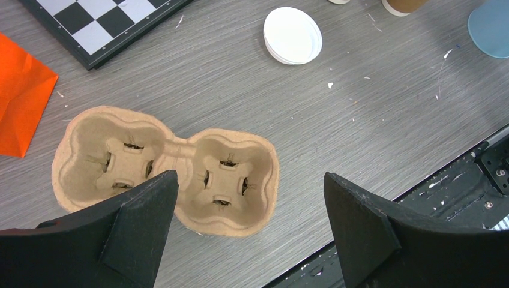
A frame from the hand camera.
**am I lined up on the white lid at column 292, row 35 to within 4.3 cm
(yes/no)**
no

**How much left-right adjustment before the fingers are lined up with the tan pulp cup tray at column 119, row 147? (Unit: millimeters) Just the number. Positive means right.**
-148

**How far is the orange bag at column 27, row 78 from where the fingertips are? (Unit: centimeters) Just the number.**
29.5

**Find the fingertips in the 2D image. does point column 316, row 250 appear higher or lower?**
lower

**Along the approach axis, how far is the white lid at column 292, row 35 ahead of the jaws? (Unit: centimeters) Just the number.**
29.7

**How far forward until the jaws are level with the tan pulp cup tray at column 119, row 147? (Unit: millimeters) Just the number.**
101

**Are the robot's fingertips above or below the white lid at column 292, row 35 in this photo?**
below

